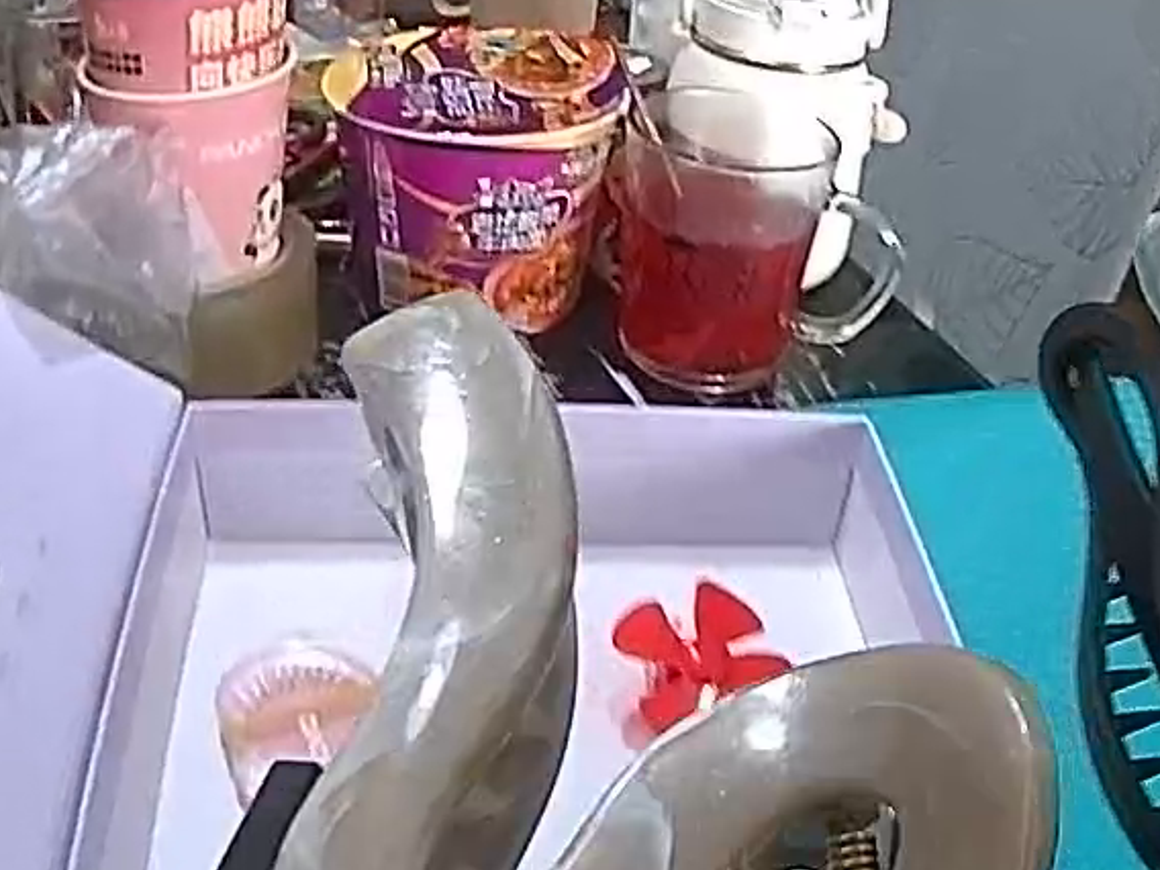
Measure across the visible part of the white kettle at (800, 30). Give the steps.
Actual size ≈ 9.8 cm
Opposite edges: (670, 40), (884, 25)
Size in pixels = sqrt((884 - 670)^2 + (40 - 25)^2) = 215 px
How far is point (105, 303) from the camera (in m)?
0.390
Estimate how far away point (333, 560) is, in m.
0.406
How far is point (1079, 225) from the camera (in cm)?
74.0
